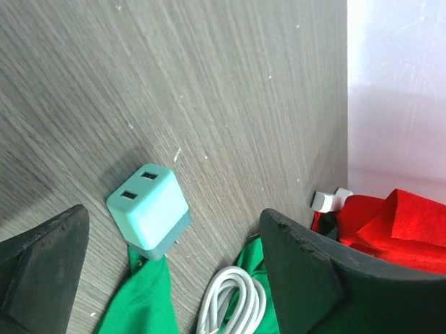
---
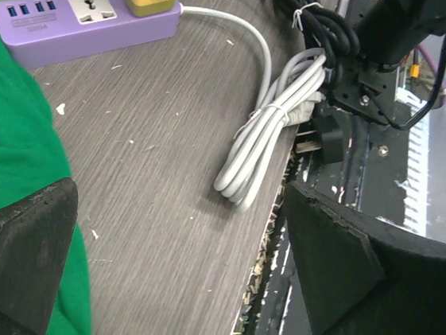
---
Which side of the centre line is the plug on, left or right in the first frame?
Left
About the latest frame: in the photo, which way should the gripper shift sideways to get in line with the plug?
Left
